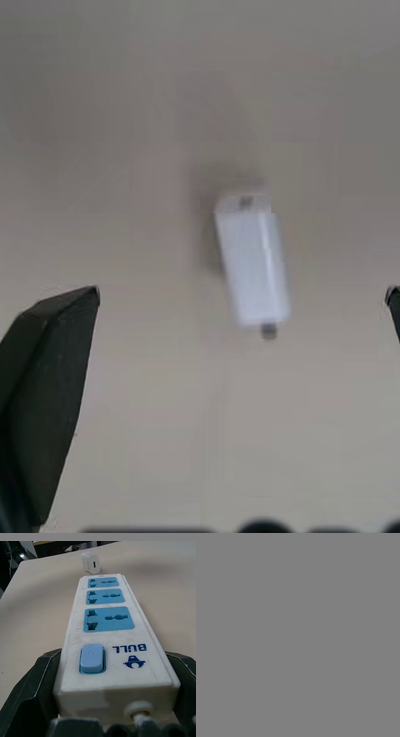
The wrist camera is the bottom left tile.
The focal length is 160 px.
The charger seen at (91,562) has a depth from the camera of 12 inches.
